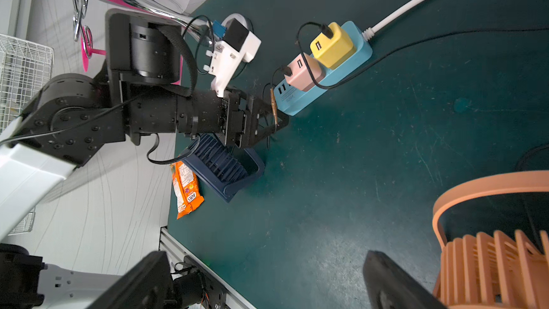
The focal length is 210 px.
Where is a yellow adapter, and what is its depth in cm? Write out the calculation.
Position in the image: (331, 50)
Endpoints: (319, 34), (345, 60)
Span in the image = √((345 - 319)² + (60 - 34)²) = 37 px
True span ≈ 4.8 cm
Depth = focal length · true span / span in the image = 210 · 4.8 / 37 = 27.2 cm
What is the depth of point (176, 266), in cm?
60.2
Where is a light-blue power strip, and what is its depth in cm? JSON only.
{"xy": [293, 99], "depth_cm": 34.5}
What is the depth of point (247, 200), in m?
0.44
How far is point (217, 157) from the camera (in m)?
0.37
